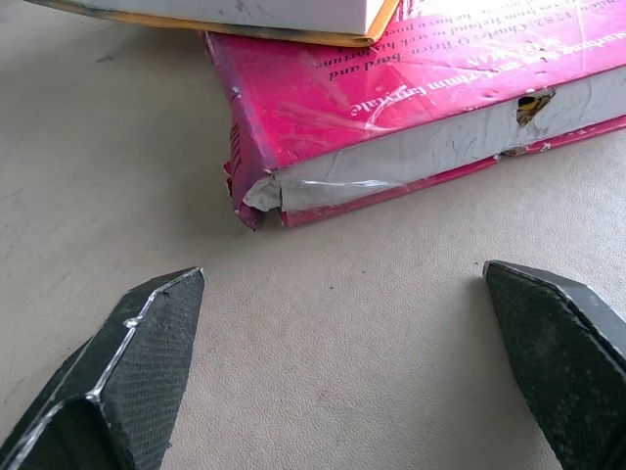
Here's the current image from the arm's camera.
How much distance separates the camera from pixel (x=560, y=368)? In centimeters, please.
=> 6.8 cm
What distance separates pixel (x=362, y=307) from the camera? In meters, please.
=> 0.101 m
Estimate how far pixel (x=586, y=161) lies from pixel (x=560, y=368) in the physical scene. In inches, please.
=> 3.3 in
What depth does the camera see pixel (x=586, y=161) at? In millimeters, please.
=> 123 mm
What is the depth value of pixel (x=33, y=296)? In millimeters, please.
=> 111 mm
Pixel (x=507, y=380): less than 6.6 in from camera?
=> yep
